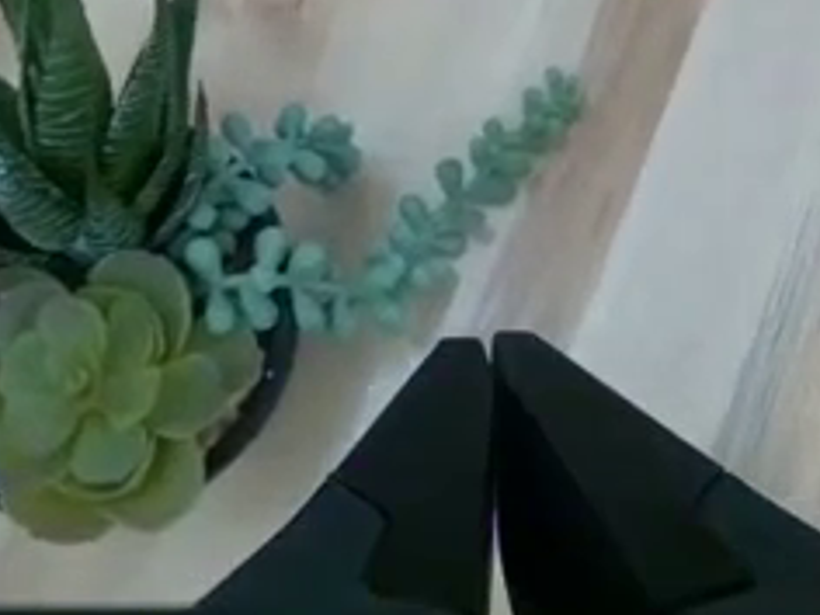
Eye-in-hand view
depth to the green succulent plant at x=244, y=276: 26.3 centimetres
